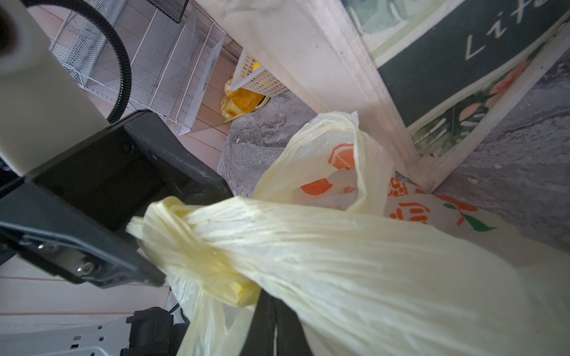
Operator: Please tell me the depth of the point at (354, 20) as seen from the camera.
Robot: 4.2 in
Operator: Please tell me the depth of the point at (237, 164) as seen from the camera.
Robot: 22.4 in
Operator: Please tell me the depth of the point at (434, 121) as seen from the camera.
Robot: 6.5 in
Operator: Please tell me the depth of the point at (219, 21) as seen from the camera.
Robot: 6.4 in
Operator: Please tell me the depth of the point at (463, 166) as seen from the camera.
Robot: 8.0 in
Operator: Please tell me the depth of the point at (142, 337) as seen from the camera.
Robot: 12.3 in
